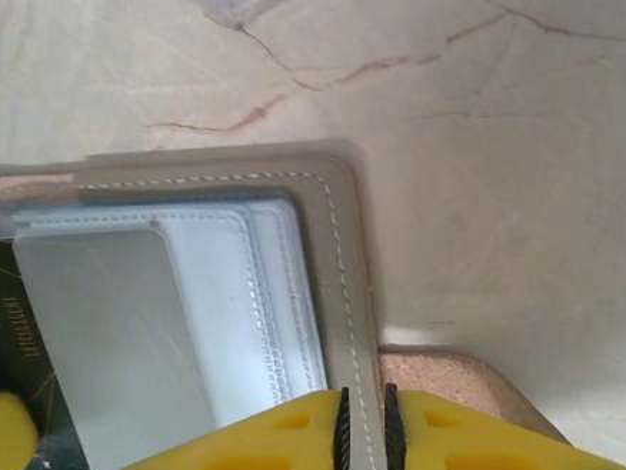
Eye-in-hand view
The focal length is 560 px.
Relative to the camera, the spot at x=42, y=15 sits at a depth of 10.8 centimetres.
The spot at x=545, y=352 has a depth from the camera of 9.9 centimetres.
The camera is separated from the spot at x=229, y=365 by 11.7 centimetres.
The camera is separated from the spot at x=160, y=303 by 11.5 centimetres.
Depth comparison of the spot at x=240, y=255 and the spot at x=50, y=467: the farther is the spot at x=50, y=467.
